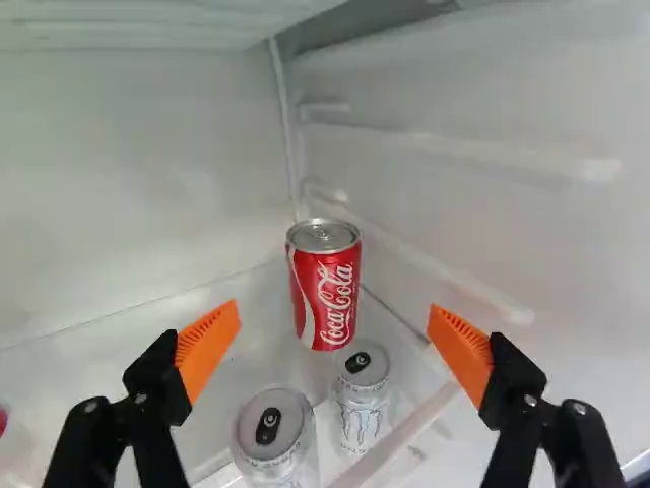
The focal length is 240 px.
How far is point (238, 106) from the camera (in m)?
0.260
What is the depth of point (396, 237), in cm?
21.3
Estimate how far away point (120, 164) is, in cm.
22.1
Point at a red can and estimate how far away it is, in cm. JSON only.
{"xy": [323, 246], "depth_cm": 16.4}
